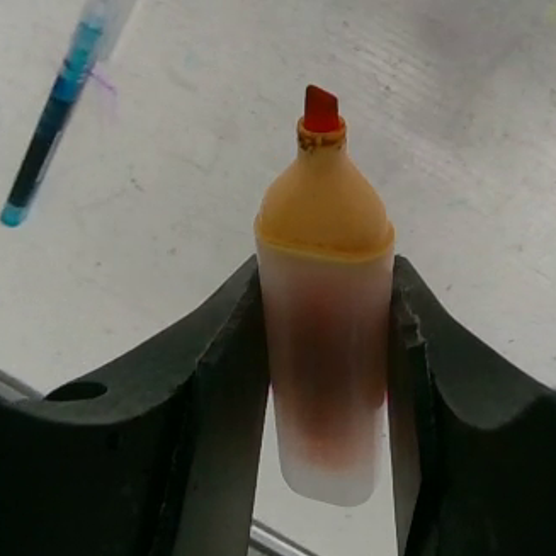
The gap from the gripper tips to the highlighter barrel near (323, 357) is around 2.5 cm.
